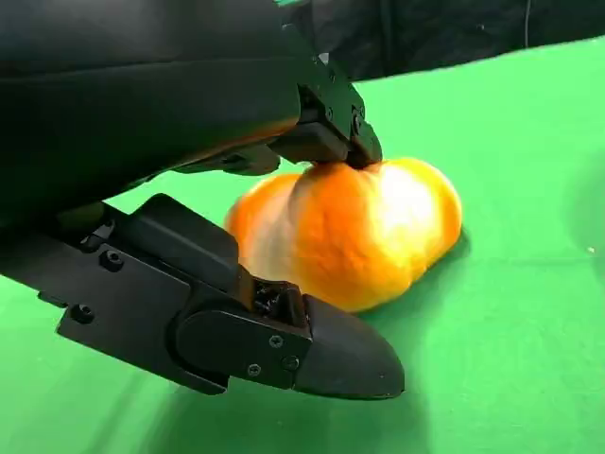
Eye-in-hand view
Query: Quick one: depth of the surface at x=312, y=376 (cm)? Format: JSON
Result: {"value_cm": 8.7}
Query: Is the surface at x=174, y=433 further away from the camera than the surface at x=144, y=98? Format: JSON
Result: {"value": true}
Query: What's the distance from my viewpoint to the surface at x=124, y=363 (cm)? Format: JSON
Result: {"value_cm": 16.5}
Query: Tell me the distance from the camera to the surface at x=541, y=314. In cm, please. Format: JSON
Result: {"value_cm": 13.2}
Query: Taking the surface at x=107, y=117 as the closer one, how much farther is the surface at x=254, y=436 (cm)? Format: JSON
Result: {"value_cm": 6.4}
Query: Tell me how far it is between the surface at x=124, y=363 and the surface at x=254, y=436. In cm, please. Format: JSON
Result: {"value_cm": 7.8}
